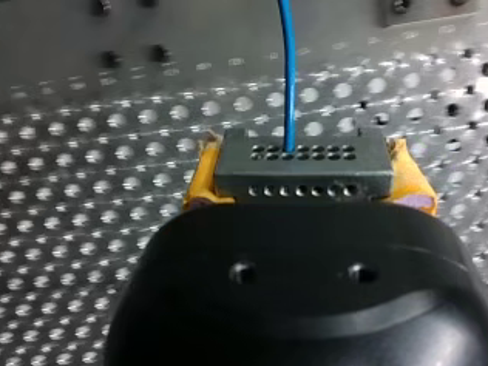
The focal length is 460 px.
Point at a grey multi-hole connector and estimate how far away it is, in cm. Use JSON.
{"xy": [337, 169], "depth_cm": 11.3}
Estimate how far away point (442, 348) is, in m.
0.067
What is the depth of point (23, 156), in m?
0.299
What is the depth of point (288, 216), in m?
0.086
